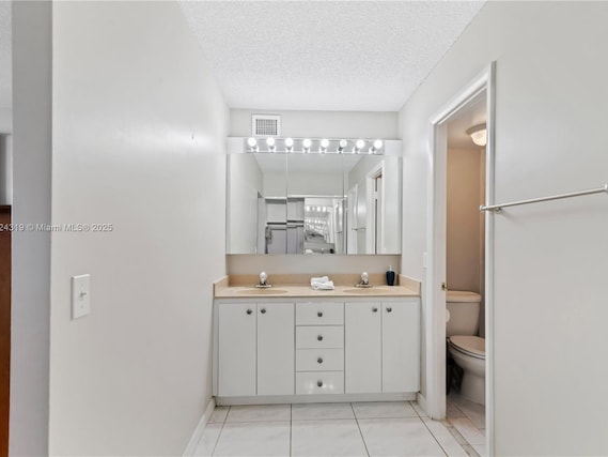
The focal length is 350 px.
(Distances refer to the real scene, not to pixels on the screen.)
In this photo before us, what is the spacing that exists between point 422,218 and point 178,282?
166 centimetres

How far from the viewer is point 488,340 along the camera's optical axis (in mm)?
1573

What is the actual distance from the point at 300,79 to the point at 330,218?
1165mm

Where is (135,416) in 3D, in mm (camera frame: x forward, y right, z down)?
(1314, -614, 687)

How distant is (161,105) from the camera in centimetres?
154

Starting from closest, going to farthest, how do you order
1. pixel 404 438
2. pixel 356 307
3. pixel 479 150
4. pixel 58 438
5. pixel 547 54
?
1. pixel 58 438
2. pixel 547 54
3. pixel 404 438
4. pixel 356 307
5. pixel 479 150

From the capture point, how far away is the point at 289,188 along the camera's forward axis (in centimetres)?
311

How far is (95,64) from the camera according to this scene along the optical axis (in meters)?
1.04

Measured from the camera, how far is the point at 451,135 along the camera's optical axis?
3084mm

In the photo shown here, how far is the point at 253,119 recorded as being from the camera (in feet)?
10.1

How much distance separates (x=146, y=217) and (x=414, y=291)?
196cm

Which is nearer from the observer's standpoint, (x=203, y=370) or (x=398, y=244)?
(x=203, y=370)

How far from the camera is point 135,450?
4.30ft

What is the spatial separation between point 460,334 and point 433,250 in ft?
3.83

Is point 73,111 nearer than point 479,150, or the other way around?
point 73,111

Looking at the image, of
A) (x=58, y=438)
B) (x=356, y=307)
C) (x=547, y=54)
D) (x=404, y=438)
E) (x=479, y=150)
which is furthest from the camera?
(x=479, y=150)

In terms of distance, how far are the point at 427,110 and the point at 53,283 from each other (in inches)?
91.6

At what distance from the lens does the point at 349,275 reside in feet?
10.2

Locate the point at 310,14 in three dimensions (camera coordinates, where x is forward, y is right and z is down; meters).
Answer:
(1.77, 0.03, -1.07)

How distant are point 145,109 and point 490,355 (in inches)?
70.2

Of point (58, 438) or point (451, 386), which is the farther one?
point (451, 386)

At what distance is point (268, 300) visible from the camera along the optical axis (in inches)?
101

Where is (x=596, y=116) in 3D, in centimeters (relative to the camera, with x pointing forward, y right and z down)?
(100, 86, -33)
